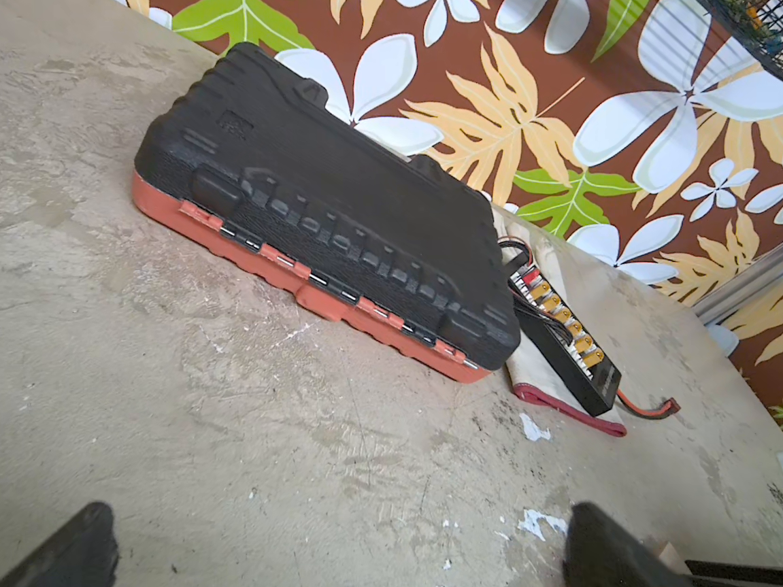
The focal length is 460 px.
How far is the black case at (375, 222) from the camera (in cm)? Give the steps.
True size ~ 25.3 cm
Opposite edges: (178, 99), (512, 308)
Apparent size = sqrt((512 - 178)**2 + (308 - 99)**2) = 394 px
Depth = focal length * true size / apparent size = 460 * 25.3 / 394 = 29.5 cm
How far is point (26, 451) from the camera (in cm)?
17.6
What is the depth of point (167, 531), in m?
0.18
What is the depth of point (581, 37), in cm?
51.9
